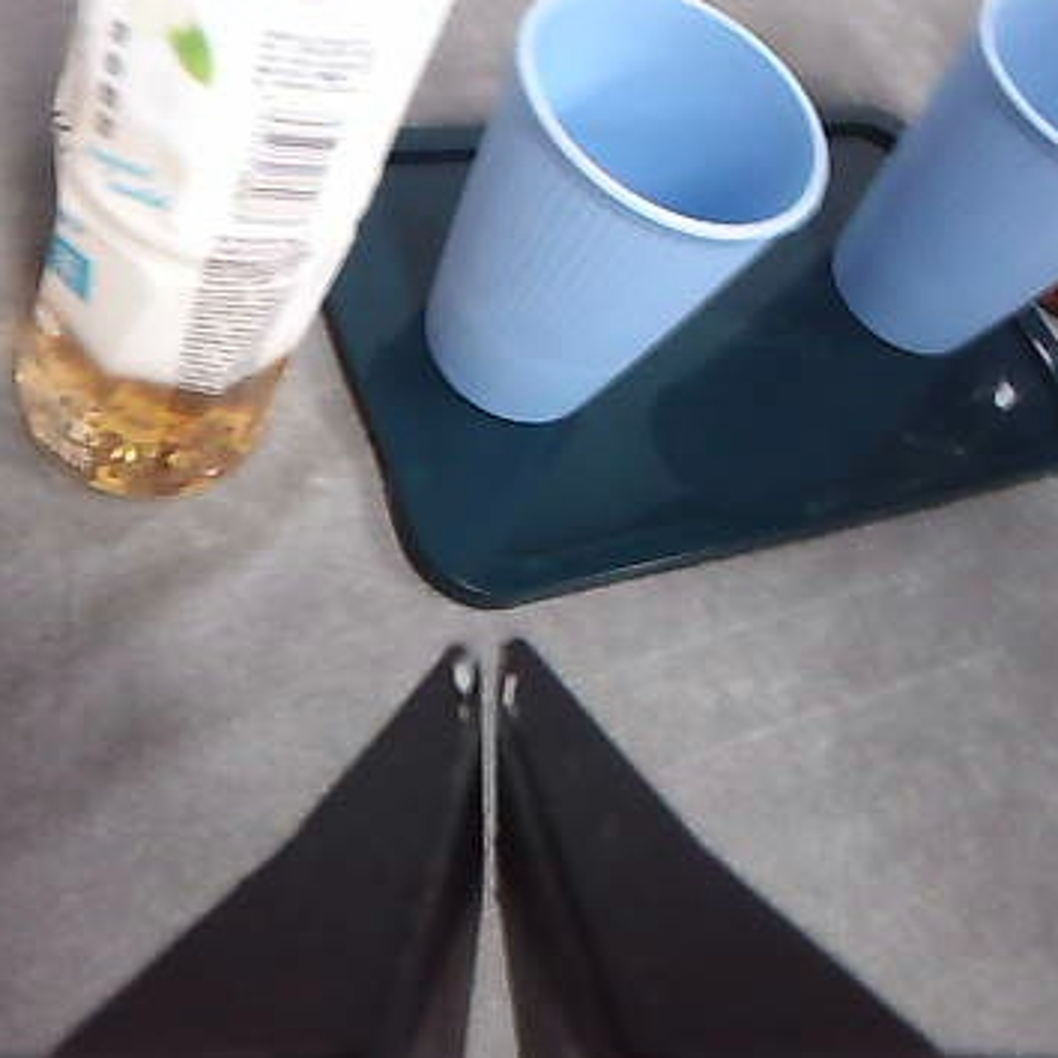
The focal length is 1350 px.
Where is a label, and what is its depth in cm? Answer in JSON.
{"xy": [231, 112], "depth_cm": 22.9}
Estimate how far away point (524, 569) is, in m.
0.363
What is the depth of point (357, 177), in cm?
25.7
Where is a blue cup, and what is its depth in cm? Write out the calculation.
Position in the image: (650, 147)
Edges: (429, 311), (755, 39)
Size in pixels = √((755 - 429)² + (311 - 39)²) = 425 px
Physical size ≈ 11.4 cm
Depth = focal length × physical size / size in pixels = 1350 × 11.4 / 425 = 36.2 cm
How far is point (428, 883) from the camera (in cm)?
8.6
